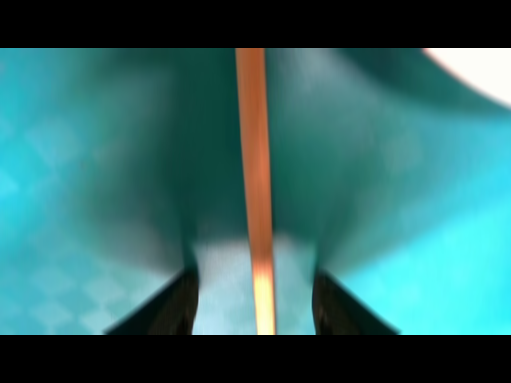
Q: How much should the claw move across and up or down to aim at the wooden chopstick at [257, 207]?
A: Right 0.1 cm and up 3.3 cm.
